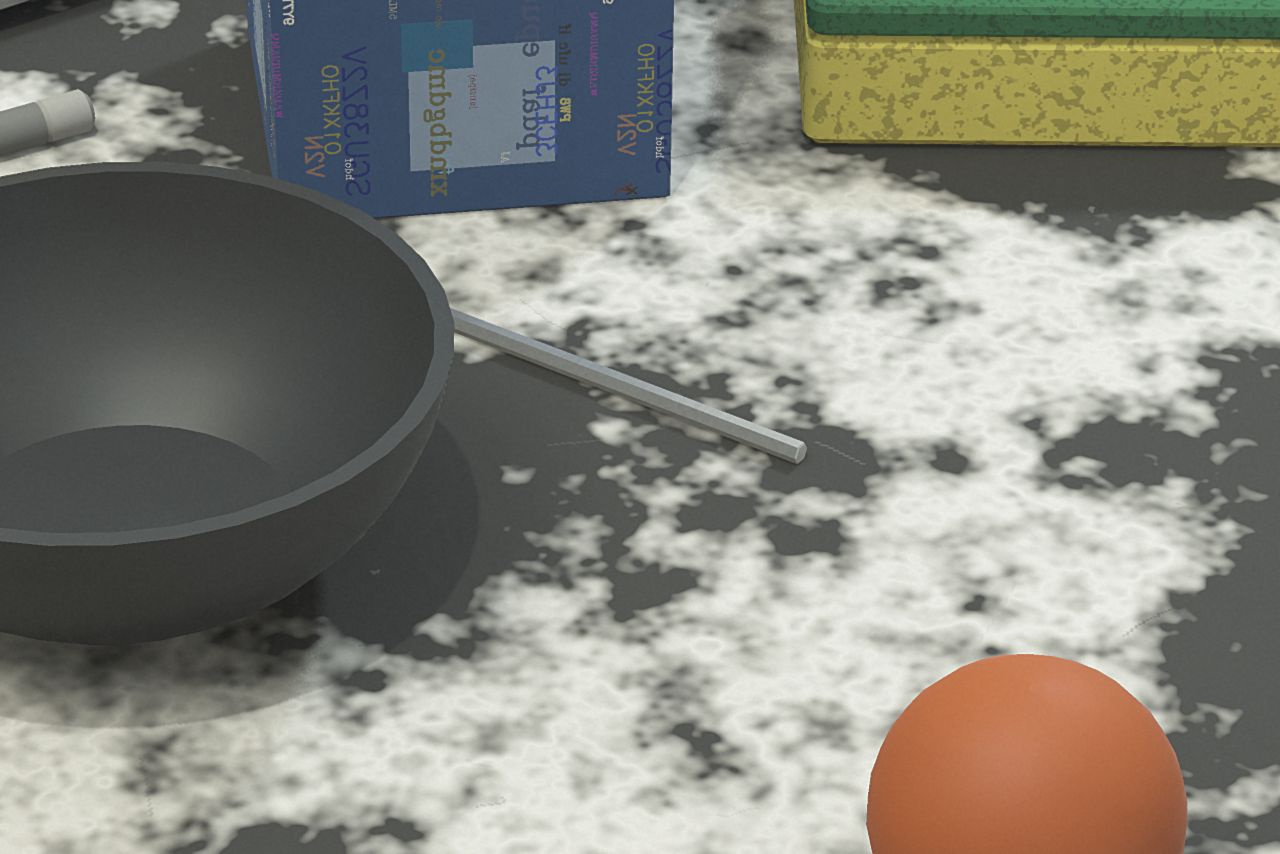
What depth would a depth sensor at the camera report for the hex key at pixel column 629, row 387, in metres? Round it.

Somewhere near 0.67 meters.

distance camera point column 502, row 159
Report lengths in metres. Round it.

It's 0.71 meters away.

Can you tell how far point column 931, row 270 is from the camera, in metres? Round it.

About 0.70 meters from the camera.

